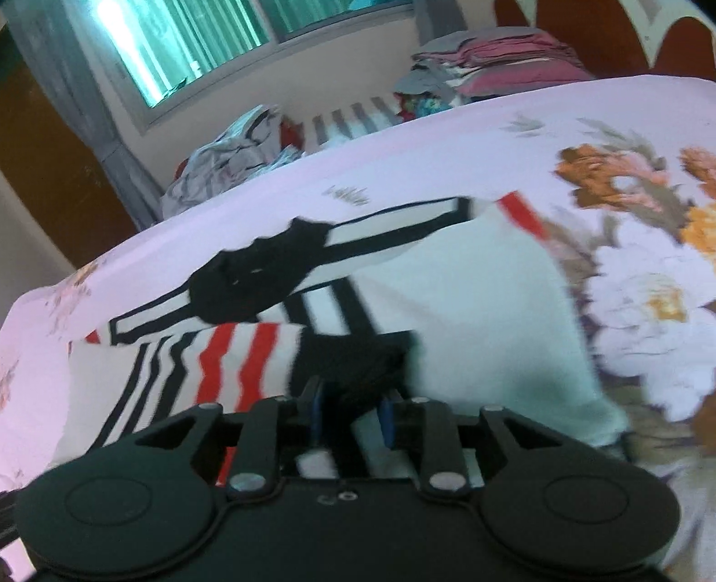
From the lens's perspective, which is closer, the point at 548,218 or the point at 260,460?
the point at 260,460

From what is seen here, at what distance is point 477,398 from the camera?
15.5cm

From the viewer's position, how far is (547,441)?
2.70 inches

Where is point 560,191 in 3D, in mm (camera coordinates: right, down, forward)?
(176, -88, 249)

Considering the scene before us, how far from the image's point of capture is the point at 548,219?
0.770 feet

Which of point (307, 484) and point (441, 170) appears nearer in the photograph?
point (307, 484)

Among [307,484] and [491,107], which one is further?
[491,107]

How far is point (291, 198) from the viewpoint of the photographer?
377 millimetres

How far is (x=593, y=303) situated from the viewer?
0.583 ft

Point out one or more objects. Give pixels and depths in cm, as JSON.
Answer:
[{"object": "black cuff", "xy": [357, 365], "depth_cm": 18.0}]

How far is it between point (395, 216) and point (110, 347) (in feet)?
1.081

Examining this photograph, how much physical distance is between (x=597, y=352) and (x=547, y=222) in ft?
0.383

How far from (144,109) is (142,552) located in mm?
2089

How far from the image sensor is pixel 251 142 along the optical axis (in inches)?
49.21

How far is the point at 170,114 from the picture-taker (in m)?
1.464

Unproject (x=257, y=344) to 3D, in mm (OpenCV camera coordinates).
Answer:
(-69, 36, 223)

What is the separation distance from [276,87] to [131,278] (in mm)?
1496

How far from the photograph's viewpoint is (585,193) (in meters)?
0.238
